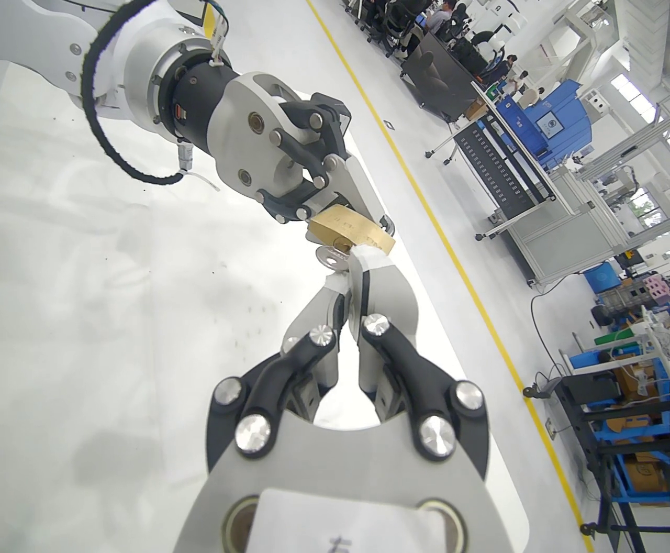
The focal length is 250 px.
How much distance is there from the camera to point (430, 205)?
239.0 cm

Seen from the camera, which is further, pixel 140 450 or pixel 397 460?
pixel 140 450

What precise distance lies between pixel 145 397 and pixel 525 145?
3027 millimetres

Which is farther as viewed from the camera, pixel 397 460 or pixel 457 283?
pixel 457 283

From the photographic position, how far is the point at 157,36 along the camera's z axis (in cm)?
14.8

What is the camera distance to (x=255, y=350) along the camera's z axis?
279mm

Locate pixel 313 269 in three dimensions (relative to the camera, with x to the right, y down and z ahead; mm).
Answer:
(-30, 4, 370)

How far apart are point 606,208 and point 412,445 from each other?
3368 mm

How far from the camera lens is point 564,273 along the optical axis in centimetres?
250.6

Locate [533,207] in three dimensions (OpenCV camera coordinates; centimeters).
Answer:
(184.6, -55.4, 223.2)

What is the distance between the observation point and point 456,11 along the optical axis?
3742 mm

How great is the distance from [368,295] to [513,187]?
9.531 ft

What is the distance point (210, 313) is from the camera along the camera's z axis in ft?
0.897

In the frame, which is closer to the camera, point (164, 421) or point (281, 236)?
point (164, 421)

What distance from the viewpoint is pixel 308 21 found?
305.2cm

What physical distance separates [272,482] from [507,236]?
377.5 cm

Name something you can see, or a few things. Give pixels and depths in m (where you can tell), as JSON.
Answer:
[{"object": "blue machine", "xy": [549, 126], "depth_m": 4.846}, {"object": "brass lock", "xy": [350, 230], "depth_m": 0.156}, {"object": "silver key", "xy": [330, 256]}]

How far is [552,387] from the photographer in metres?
1.607
